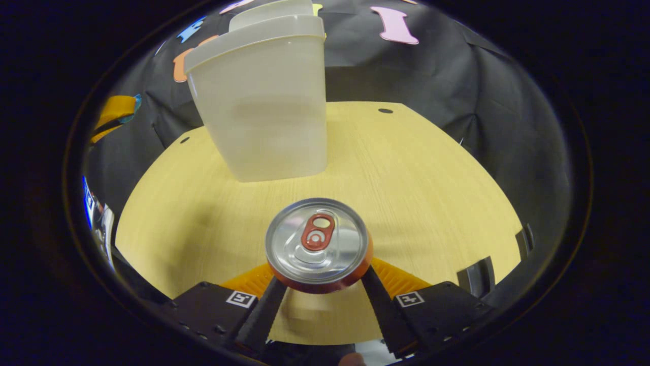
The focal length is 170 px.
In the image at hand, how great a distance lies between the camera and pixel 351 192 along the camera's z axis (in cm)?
24.1

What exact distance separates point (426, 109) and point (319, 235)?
75.0 centimetres

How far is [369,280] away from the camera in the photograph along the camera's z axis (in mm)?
99

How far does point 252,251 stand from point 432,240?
9.46 inches

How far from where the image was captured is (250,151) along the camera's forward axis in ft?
0.71

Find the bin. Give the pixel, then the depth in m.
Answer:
(264,107), 0.166 m

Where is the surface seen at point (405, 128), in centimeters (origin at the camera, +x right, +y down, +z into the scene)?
(21.9, -18.7, 37.7)

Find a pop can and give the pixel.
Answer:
[317, 244]

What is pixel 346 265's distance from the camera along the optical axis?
0.281 feet

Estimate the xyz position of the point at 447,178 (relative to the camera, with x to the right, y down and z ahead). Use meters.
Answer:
(0.230, -0.022, 0.241)

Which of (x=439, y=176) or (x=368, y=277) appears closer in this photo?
(x=368, y=277)

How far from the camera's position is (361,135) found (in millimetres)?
355

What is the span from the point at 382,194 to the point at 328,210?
0.496 feet

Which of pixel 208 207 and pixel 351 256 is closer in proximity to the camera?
pixel 351 256

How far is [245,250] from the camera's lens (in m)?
0.18

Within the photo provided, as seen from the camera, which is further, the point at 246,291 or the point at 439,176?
the point at 439,176

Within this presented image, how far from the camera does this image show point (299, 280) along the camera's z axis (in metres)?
0.08

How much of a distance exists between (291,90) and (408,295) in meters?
0.24

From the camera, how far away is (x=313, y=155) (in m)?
0.24
